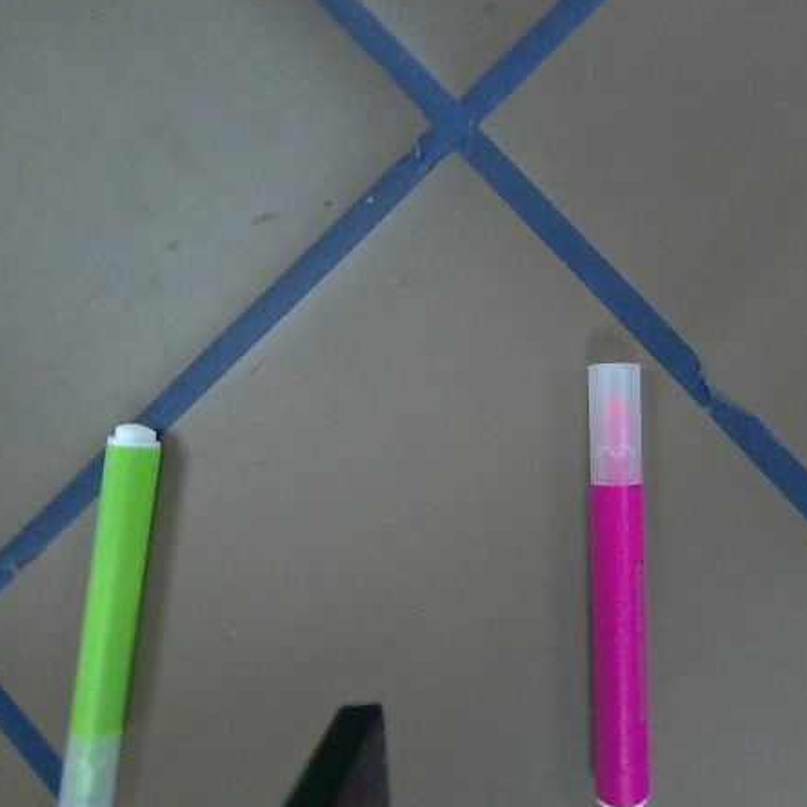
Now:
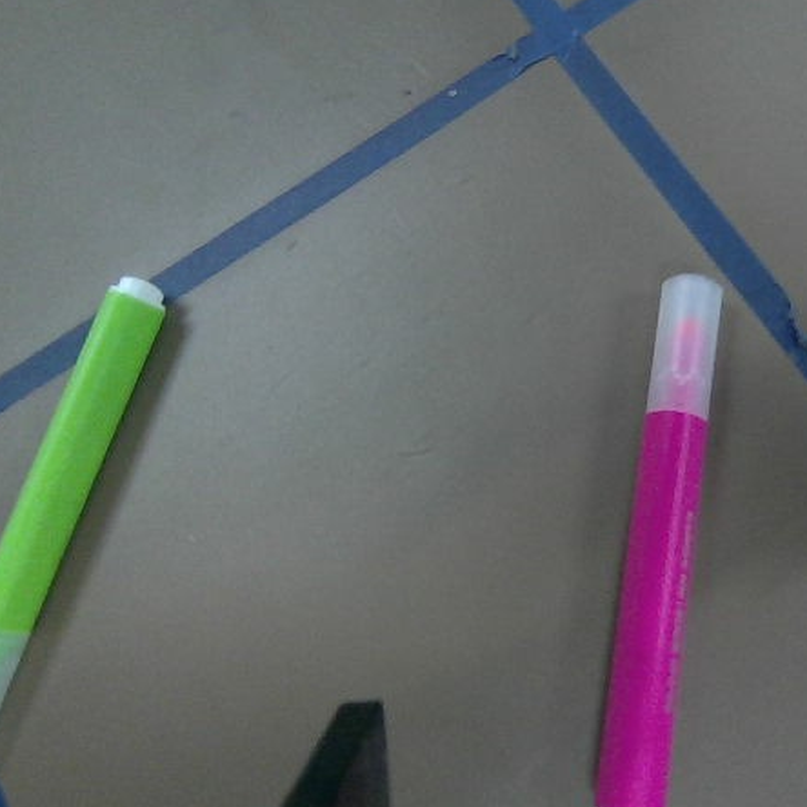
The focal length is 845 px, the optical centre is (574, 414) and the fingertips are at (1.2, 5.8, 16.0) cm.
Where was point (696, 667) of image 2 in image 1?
[660, 677]
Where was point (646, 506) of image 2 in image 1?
[602, 564]
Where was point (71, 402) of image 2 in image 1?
[106, 549]
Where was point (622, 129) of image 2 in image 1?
[530, 216]
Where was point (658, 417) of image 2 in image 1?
[601, 488]
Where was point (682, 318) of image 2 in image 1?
[609, 402]
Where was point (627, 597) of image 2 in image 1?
[598, 636]
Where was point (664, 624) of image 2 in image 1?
[630, 658]
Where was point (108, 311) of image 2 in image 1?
[113, 462]
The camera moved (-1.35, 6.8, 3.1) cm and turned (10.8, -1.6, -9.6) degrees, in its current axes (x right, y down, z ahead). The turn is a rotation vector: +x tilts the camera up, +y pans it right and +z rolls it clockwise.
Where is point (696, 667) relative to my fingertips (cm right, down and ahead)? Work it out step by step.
Same point in image 1: (660, 677)
Lens distortion: small
Without the rotation = (660, 677) rotated by (-10.8, 1.6, 9.6) degrees = (629, 879)
Parallax in y = 879 - 667 = 212 px
Pixels from centre = 879 - 414 = 465 px
Depth = (focal length × move down - pixels from centre × move ahead) / parallax = (845 × 6.8 - 465 × 3.1) / 212 = (5746 - 1441.5) / 212 = 4304.5 / 212 = 20.3 cm
Right of the camera = (x - centre x) × depth / focal length = (696 - 574) × 20.3 / 845 = 2.9 cm
Down from the camera = (y - centre y) × depth / focal length = (667 - 414) × 20.3 / 845 = 6.1 cm
From the fingertips = (right, down, depth) - fingertips = (2.9, 6.1, 20.3) - (1.2, 5.8, 16.0) = (1.7, 0.3, 4.3) cm
Is that point where the fingertips would close? no
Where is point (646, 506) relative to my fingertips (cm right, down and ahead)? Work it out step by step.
Same point in image 1: (602, 564)
Lens distortion: small
Without the rotation = (602, 564) rotated by (-10.8, 1.6, 9.6) degrees = (587, 740)
Parallax in y = 740 - 506 = 234 px
Pixels from centre = 740 - 414 = 326 px
Depth = (focal length × move down - pixels from centre × move ahead) / parallax = (845 × 6.8 - 326 × 3.1) / 234 = (5746 - 1010.6) / 234 = 4735.4 / 234 = 20.2 cm
Right of the camera = (x - centre x) × depth / focal length = (646 - 574) × 20.2 / 845 = 1.7 cm
Down from the camera = (y - centre y) × depth / focal length = (506 - 414) × 20.2 / 845 = 2.2 cm
From the fingertips = (right, down, depth) - fingertips = (1.7, 2.2, 20.2) - (1.2, 5.8, 16.0) = (0.5, -3.6, 4.2) cm
Is that point where the fingertips would close? no
